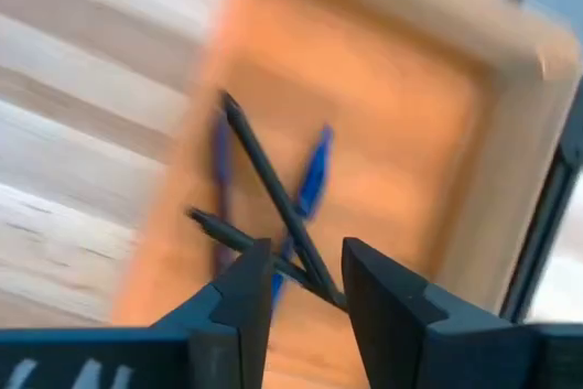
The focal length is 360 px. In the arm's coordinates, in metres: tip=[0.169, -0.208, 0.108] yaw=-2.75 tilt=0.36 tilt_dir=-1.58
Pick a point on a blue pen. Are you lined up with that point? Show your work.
Blue pen: at (309, 195)
Spot straight below the gripper: (267, 215)
Error right in the image ≈ 0.026 m
Error up in the image ≈ 0.013 m
Image right, in the arm's axes = (cos(yaw), sin(yaw)) = (cos(-2.75), sin(-2.75)) = (-0.924, -0.382)
Image up, in the arm's axes = (-sin(yaw), cos(yaw)) = (0.382, -0.924)
Move = error right * image right + error up * image up = 0.026 * (-0.924, -0.382) + 0.013 * (0.382, -0.924) = (-0.019, -0.022) m
Goal = tip + move = (0.169, -0.208) + (-0.019, -0.022) = (0.150, -0.230) m
Distance to move = sqrt((-0.019)^2 + (-0.022)^2) = 0.029 m
Lined up (within 0.02 m)? 0.029 >= 0.02, so no
